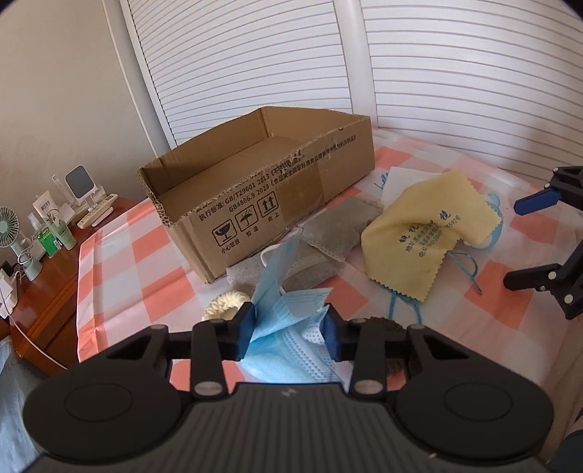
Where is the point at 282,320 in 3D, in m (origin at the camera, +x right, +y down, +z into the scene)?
(-0.002, 0.039, 0.138)

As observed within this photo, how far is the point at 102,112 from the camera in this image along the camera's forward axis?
694 mm

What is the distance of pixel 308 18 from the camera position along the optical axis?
0.415 meters

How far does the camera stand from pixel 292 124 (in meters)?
0.416

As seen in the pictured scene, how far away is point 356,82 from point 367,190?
28.5 cm

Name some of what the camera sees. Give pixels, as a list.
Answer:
- brown scrunchie [383, 324]

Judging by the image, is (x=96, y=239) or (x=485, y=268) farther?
(x=96, y=239)

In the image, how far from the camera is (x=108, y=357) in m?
0.066

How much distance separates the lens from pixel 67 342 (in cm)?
40.8

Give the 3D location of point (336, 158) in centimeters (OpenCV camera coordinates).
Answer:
(5.2, -9.2, 27.8)

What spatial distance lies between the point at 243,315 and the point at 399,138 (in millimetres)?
398

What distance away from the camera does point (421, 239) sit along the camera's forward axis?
202mm

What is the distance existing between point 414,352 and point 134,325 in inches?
9.88

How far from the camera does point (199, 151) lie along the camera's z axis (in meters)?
0.420

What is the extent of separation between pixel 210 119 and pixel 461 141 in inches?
27.43

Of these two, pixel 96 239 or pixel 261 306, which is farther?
pixel 96 239

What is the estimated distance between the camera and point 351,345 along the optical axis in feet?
0.321

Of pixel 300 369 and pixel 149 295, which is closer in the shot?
pixel 300 369
